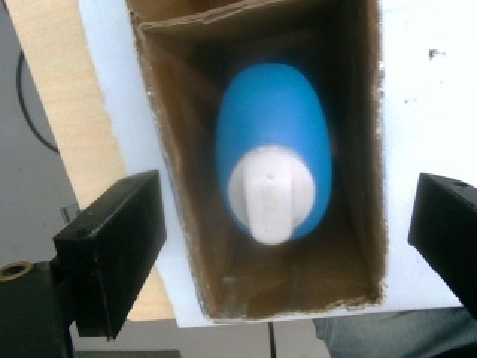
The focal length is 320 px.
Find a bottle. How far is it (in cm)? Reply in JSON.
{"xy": [275, 140], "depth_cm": 12.8}
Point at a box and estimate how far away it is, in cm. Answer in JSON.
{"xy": [367, 149], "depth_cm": 15.2}
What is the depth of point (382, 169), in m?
0.141
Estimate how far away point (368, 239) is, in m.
0.170
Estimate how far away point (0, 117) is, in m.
1.010
